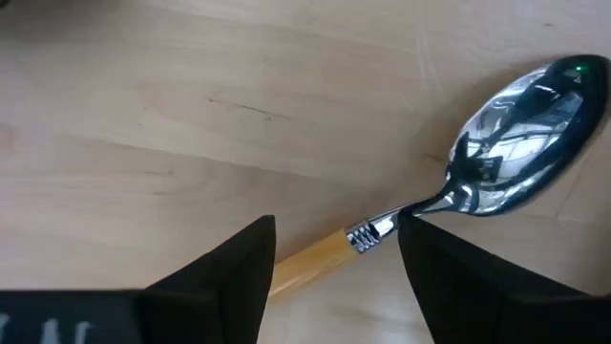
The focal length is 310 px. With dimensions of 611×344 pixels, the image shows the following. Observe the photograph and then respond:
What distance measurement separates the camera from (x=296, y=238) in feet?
0.400

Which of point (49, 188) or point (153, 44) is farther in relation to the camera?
point (49, 188)

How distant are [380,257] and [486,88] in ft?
0.236

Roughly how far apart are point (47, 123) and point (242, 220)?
77 mm

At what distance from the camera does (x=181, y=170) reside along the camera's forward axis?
0.112m

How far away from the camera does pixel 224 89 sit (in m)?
0.100

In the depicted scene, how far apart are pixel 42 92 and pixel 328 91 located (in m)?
0.097

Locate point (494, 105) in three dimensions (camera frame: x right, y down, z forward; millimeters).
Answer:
(58, -21, 95)

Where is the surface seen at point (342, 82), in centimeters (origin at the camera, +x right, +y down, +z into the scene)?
(1.1, -2.9, 9.8)

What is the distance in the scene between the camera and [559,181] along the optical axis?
4.23 inches

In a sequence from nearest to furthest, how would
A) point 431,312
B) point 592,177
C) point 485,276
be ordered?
point 485,276 → point 431,312 → point 592,177

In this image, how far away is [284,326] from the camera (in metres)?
0.141

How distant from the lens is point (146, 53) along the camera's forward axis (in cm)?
9.7

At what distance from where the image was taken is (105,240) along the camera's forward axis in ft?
0.415

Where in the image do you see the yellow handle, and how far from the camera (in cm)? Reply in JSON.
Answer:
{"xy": [310, 263], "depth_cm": 11.7}

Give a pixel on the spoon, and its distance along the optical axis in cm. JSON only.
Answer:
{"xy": [506, 106], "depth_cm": 9.4}

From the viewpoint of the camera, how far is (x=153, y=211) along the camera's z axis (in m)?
0.120

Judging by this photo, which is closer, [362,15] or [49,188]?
[362,15]

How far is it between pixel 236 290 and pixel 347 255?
0.191ft
